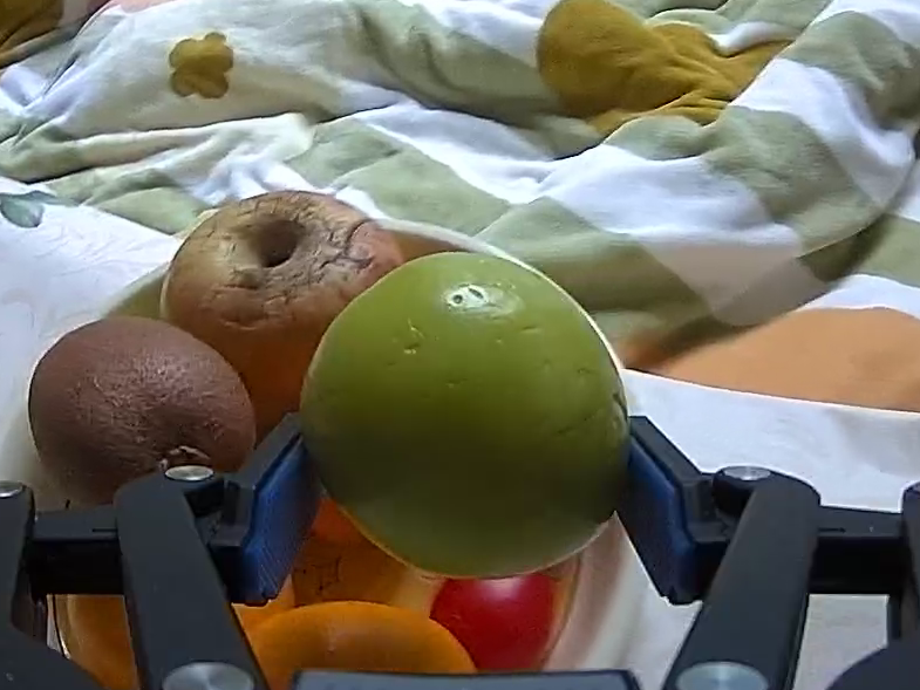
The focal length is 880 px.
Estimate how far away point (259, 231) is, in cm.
24.1
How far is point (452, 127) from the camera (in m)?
0.652
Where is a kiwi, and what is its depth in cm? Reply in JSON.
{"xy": [138, 401], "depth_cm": 17.8}
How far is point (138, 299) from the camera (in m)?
0.274
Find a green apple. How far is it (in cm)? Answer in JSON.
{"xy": [463, 432], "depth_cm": 11.3}
